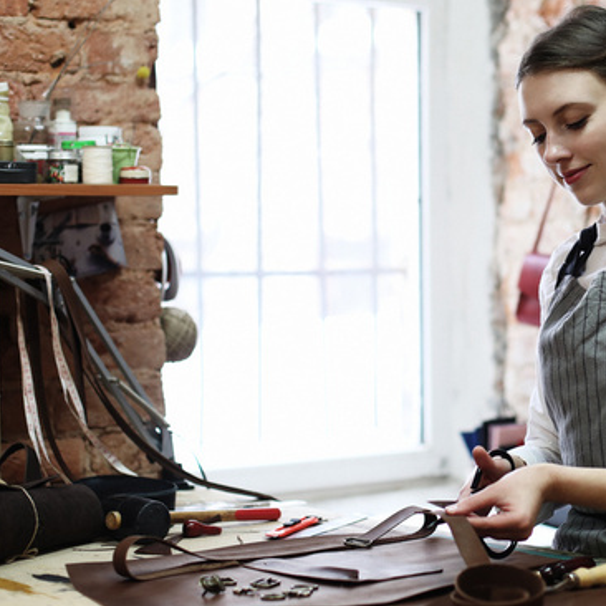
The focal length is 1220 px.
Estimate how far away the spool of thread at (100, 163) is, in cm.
222.3
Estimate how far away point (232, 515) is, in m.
1.953
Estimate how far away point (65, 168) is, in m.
2.207
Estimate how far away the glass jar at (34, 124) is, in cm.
231.4
